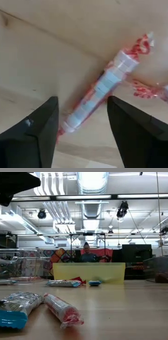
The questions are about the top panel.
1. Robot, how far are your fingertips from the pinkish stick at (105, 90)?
20 millimeters
